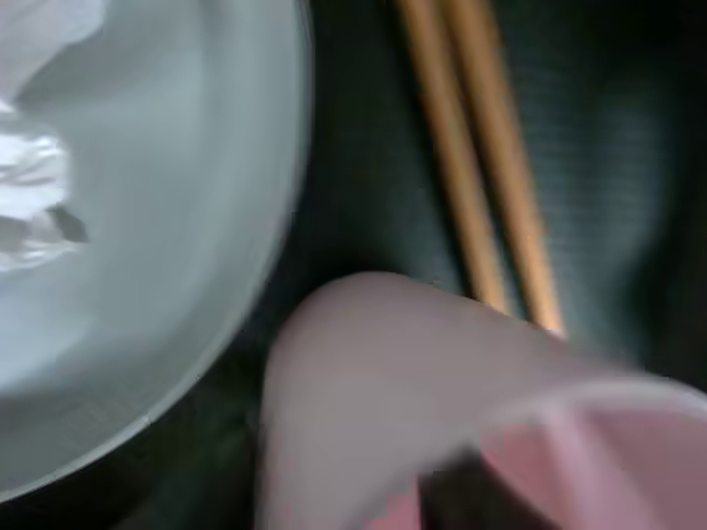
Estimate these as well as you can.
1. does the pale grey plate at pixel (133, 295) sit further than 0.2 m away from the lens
no
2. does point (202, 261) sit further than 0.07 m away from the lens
yes
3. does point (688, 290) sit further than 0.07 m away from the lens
yes
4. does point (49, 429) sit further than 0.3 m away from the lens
no
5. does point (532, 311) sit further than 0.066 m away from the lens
yes
